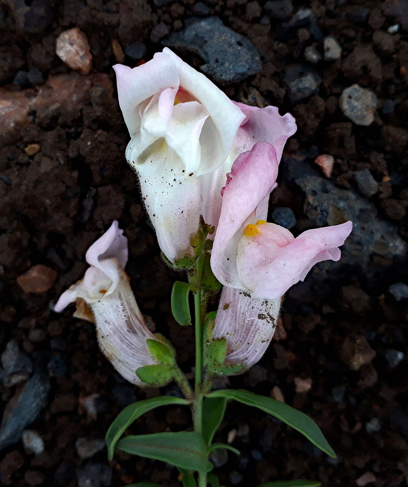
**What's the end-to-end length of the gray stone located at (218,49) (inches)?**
0.8 in

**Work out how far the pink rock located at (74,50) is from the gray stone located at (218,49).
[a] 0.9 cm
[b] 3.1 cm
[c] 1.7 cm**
[b] 3.1 cm

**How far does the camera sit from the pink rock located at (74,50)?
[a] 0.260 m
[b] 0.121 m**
[b] 0.121 m

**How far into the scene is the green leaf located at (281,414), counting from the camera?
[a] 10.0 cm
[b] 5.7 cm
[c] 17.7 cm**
[a] 10.0 cm

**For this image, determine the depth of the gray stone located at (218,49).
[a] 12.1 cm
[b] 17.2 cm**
[a] 12.1 cm

